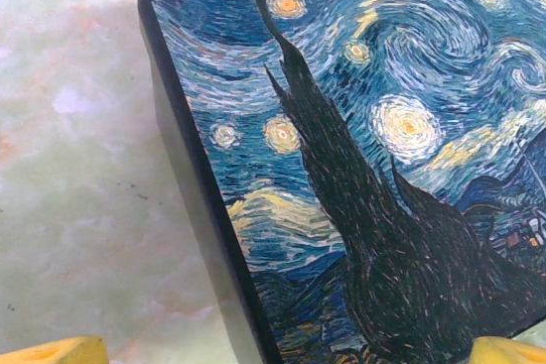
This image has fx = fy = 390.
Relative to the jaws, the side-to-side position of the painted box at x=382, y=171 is 0.04 m right.
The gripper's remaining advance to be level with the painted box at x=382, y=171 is 0.07 m.
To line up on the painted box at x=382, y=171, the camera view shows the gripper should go up.
